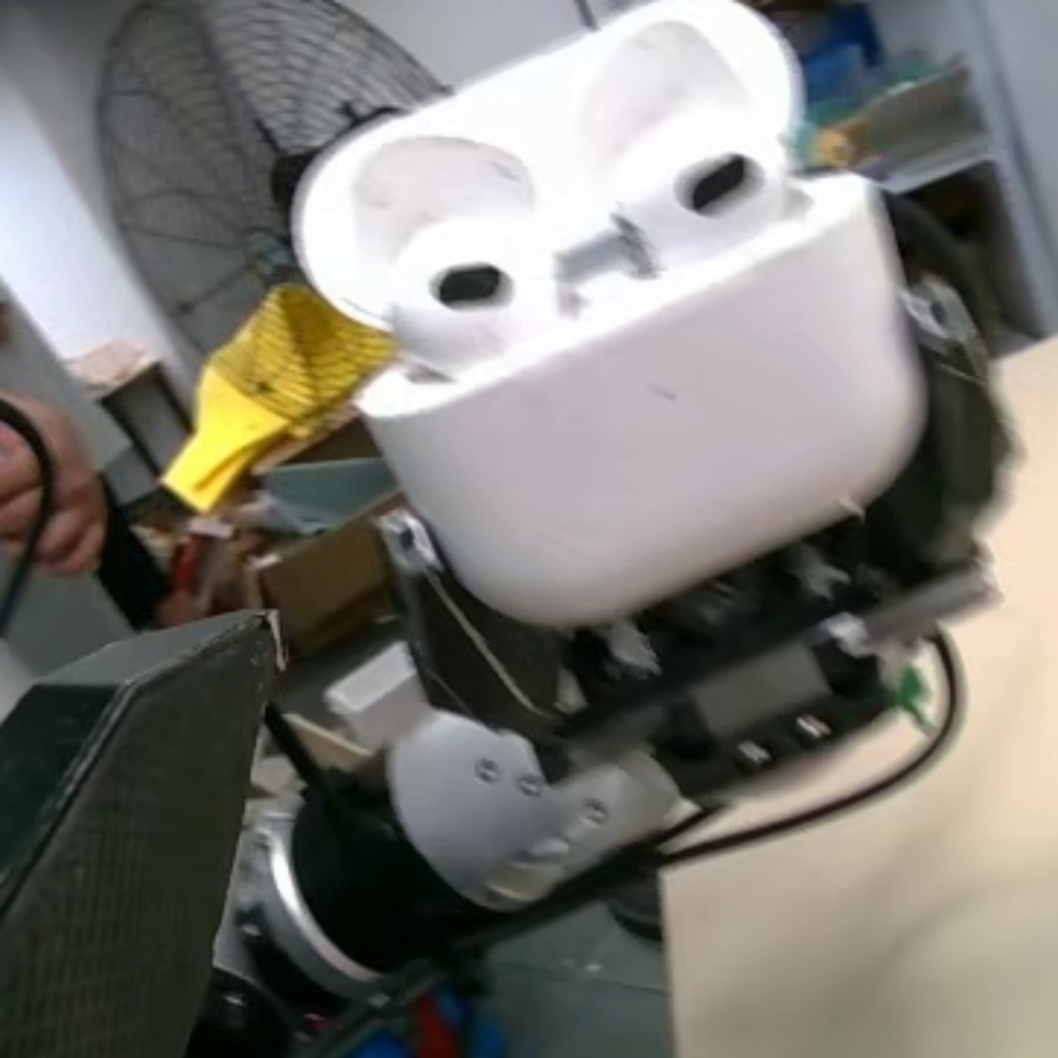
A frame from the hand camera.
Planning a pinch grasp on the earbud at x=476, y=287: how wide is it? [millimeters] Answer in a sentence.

Width-wise, the earbud at x=476, y=287 comes in at 16 mm.

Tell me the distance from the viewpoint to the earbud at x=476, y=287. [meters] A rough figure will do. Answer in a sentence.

From the viewpoint of this photo, the earbud at x=476, y=287 is 0.11 m away.

